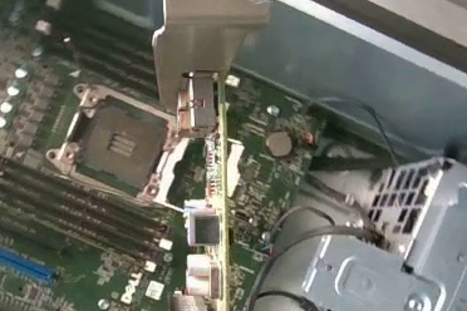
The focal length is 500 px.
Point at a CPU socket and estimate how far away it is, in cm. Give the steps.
Location: (122, 149)
Edges: (70, 126), (174, 165)
Size in the image = √((174 − 70)² + (165 − 126)²) = 111 px
Actual size ≈ 8.7 cm
Distance = focal length × actual size / size in the image = 500 × 8.7 / 111 = 39.2 cm
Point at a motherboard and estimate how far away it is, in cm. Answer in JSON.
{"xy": [30, 268], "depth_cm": 38.3}
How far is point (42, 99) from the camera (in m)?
0.382
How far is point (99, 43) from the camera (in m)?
0.385
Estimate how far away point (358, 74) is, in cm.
30.5
